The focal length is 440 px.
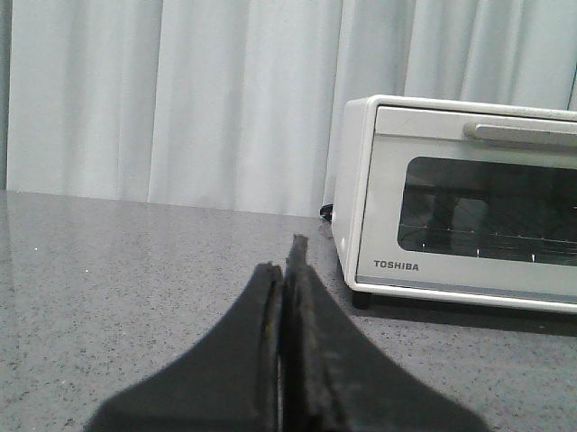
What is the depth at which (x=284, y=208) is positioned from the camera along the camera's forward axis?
2.649ft

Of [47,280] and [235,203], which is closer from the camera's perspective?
[47,280]

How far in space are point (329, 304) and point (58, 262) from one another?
1.575 feet

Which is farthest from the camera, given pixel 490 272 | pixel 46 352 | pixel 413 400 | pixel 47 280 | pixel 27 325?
pixel 47 280

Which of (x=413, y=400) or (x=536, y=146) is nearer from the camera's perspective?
(x=413, y=400)

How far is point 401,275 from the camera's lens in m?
0.411

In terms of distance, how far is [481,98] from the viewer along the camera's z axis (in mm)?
757

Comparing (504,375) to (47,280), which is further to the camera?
(47,280)

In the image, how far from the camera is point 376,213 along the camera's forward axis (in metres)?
0.404

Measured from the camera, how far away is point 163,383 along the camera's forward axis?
0.204 feet

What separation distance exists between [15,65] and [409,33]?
66.4 cm

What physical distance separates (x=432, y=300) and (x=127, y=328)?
0.268 metres

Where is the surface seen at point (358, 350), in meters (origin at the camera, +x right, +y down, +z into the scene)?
(0.012, 0.027, 0.077)

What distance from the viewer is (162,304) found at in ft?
1.351

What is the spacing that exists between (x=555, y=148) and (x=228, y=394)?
398mm

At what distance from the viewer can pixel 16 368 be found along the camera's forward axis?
0.299 meters

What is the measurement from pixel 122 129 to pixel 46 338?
499 millimetres

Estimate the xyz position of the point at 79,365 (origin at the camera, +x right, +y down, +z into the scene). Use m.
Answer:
(-0.145, 0.118, 0.309)

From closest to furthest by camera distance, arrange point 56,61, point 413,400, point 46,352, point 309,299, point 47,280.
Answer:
1. point 413,400
2. point 309,299
3. point 46,352
4. point 47,280
5. point 56,61

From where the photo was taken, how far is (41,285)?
43.0 cm

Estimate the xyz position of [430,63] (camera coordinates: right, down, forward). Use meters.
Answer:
(0.237, -0.223, 0.747)

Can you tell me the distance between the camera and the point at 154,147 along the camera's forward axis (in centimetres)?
77.8
